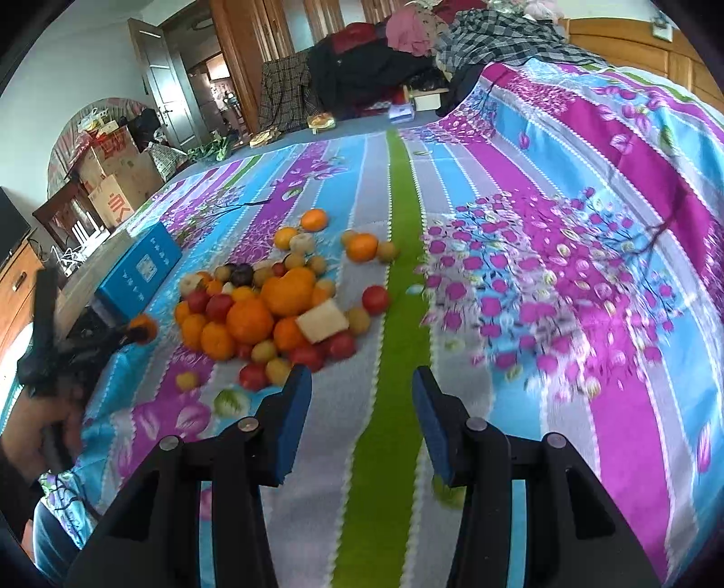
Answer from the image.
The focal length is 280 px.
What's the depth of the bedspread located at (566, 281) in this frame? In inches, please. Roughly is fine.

9 inches

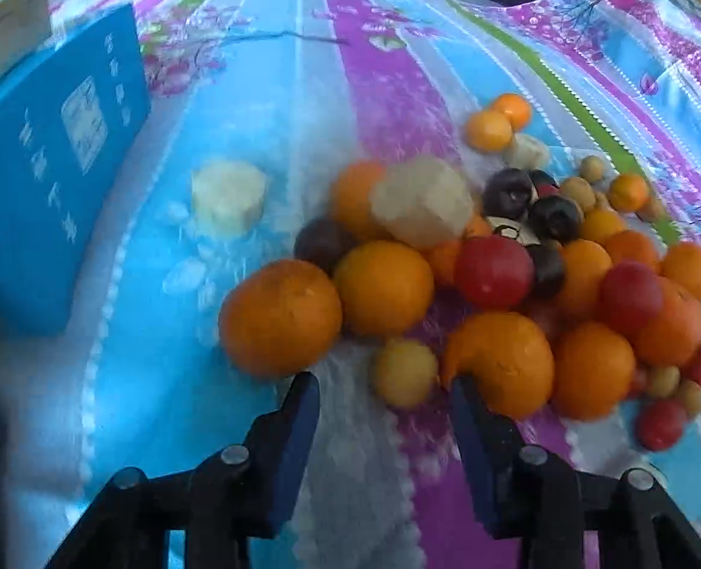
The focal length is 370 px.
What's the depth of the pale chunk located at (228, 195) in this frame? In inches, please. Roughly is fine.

6 inches

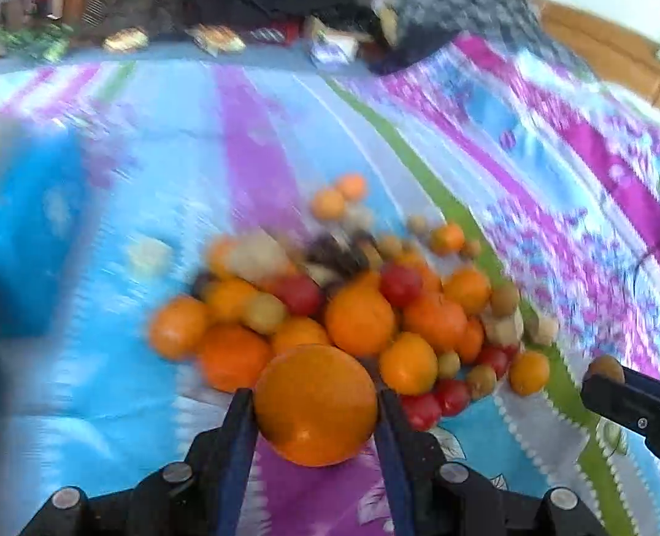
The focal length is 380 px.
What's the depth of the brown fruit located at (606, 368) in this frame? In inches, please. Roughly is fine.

6 inches

